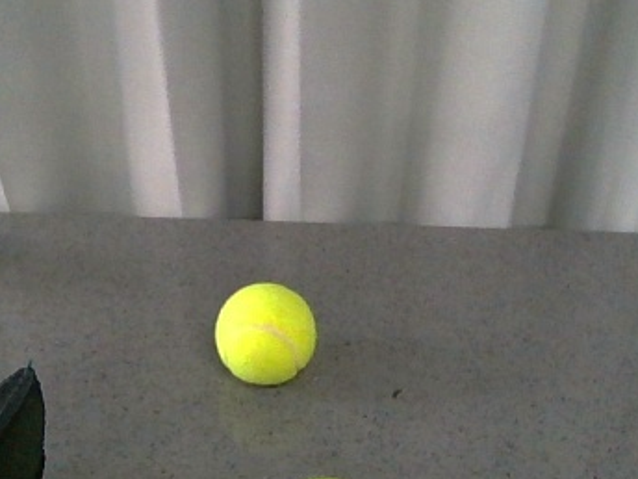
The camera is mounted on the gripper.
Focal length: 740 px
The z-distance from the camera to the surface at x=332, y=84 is 0.64 m.
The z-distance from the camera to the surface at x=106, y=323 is 0.56 m.
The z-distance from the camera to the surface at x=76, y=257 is 0.64 m.
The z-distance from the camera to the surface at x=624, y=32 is 0.65 m.
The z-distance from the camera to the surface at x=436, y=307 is 0.60 m.
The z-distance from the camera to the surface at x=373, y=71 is 0.65 m.
